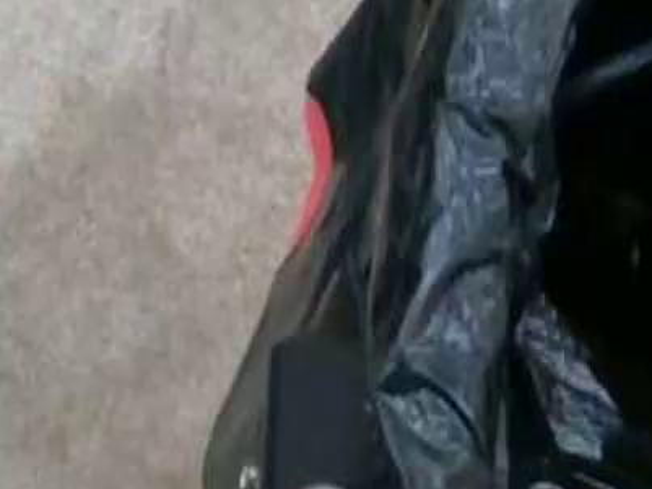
Give me the depth of pixel (265, 124). (Unit: inches) Round it. Number only.

21

Check whether the distance from the camera to pixel (182, 340) exceeds 10 inches. (Y/N)

Y

What's farther from the viewpoint: pixel (293, 8) or pixel (52, 241)?

pixel (293, 8)

Relative to the camera, is pixel (200, 338) farther off than pixel (10, 421)? (Y/N)

Y

Pixel (86, 346) is how far from the camera? (Unit: inches) Round it. Number only.

17

